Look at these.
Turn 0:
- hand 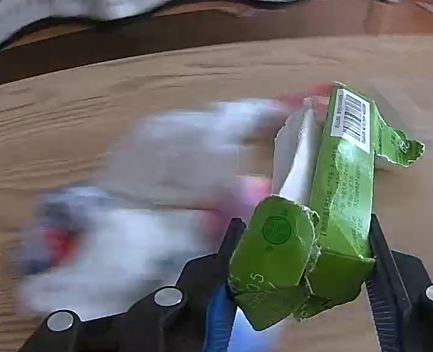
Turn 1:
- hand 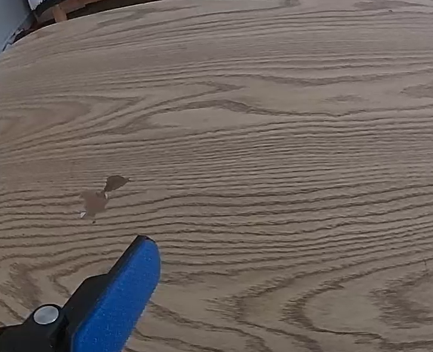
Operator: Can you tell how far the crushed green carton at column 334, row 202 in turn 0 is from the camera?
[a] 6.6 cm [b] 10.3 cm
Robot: [b]
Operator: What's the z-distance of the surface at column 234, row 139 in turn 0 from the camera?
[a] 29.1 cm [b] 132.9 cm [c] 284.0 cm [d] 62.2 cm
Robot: [a]
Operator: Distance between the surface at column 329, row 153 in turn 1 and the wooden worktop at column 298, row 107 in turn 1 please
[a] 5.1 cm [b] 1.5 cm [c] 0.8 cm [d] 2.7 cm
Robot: [a]
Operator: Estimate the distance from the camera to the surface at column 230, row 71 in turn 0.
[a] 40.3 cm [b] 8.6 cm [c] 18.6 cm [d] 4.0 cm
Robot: [a]
